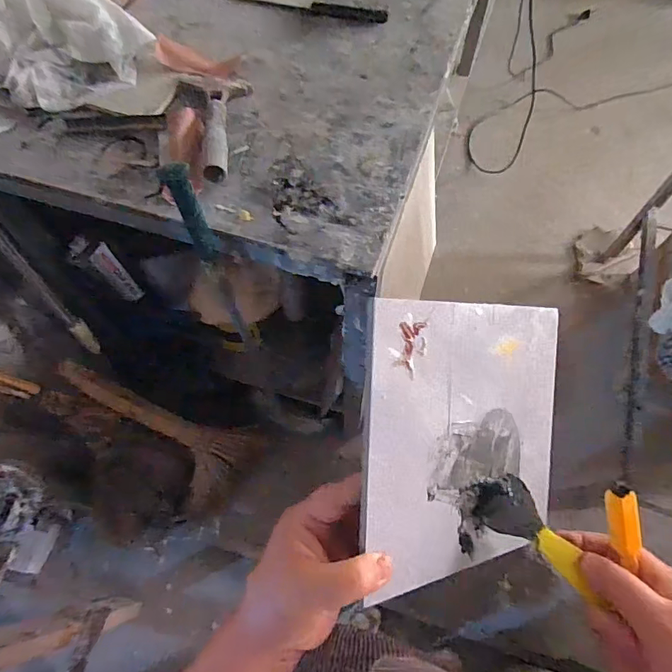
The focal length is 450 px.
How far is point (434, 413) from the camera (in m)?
0.336
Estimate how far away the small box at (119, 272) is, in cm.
86.8
